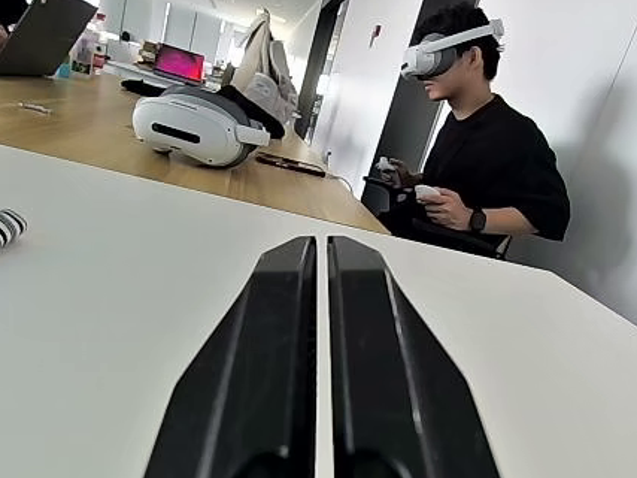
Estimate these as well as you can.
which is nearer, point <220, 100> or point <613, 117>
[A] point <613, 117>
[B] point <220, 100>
B
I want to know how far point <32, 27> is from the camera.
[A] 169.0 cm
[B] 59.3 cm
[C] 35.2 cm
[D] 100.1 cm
D
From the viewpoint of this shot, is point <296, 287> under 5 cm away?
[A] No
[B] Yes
A
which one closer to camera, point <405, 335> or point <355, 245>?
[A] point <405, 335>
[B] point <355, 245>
A
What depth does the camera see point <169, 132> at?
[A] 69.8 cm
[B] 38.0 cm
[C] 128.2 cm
A
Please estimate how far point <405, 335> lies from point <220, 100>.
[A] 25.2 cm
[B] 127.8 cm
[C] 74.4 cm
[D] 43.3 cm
C
